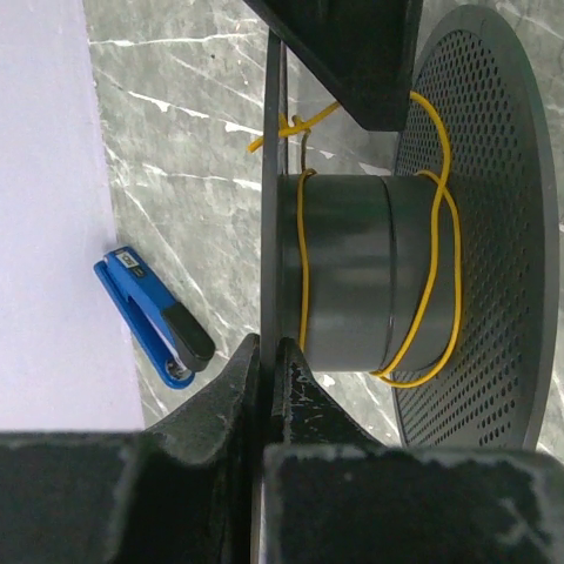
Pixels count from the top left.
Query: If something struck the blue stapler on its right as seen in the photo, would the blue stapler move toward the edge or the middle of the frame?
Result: the edge
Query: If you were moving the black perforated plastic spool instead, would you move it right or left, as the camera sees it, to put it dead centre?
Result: left
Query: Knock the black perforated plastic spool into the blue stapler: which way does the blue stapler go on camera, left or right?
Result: left
